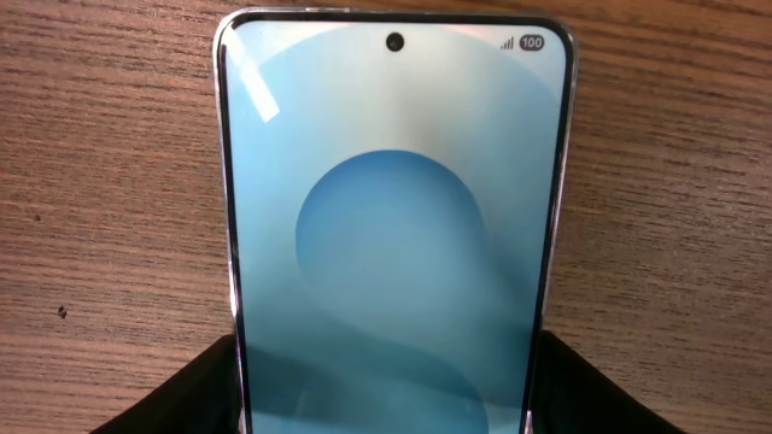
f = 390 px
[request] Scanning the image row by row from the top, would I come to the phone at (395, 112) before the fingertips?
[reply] Yes
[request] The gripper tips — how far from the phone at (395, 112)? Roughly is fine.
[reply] About 0.06 m
